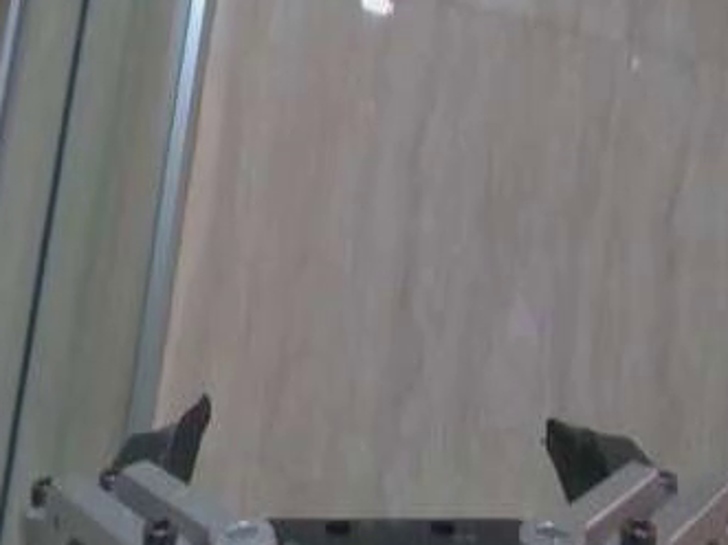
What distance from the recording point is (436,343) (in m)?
1.084

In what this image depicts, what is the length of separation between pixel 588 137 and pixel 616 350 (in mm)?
245

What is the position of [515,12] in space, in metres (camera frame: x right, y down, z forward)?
(0.235, -0.304, 1.102)

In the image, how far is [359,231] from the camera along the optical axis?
1088mm

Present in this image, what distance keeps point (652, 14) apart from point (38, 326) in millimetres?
940

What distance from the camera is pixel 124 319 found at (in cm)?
103.6

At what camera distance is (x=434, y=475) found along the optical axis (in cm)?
107.6

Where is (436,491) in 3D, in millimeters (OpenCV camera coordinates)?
(106, 241, 1076)

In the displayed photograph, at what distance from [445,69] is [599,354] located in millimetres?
398

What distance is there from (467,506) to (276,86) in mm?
553

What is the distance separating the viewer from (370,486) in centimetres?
107.5

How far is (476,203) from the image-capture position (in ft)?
3.582

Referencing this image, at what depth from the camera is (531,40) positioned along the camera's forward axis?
1101 mm

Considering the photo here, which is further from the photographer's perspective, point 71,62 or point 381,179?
point 381,179

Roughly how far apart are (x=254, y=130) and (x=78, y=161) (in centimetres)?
42.2

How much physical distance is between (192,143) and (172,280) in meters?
0.158

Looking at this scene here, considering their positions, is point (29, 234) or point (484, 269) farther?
point (484, 269)

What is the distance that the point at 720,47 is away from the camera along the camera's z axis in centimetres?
110.5

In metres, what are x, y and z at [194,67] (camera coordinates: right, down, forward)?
(-0.255, -0.232, 1.062)

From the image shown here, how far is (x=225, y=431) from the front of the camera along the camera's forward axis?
3.519 feet
